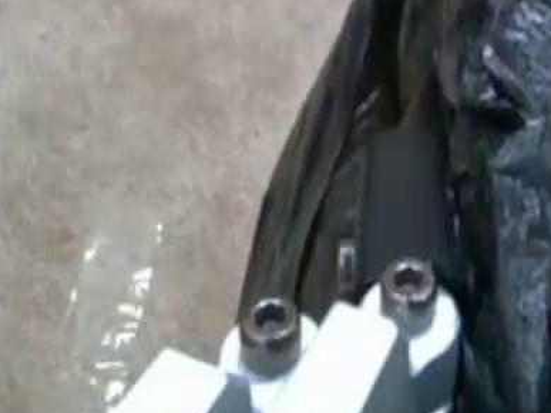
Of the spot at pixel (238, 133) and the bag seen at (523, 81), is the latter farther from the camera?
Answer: No
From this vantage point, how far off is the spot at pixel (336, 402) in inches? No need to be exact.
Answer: The depth is 3 inches.
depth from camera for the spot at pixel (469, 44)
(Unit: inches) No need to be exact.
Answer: 4 inches or so.
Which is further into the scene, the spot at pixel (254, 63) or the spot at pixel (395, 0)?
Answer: It's the spot at pixel (254, 63).
